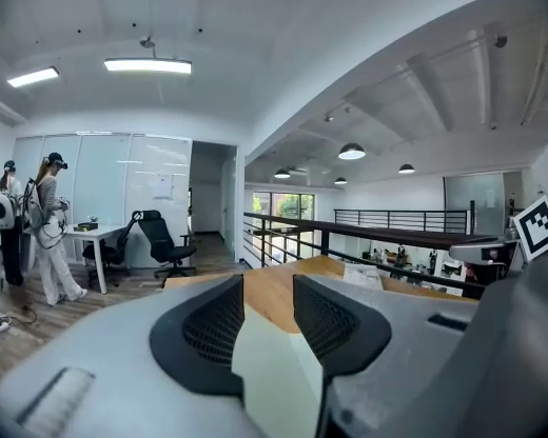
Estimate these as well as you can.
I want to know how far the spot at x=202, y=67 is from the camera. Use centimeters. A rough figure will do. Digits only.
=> 185
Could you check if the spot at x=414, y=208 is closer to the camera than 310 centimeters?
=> No
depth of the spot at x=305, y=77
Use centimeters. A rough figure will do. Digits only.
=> 127
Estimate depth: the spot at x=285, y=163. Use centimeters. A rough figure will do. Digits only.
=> 622
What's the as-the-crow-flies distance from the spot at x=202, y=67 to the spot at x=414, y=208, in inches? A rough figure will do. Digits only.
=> 292
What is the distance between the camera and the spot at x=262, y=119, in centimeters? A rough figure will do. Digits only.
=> 229
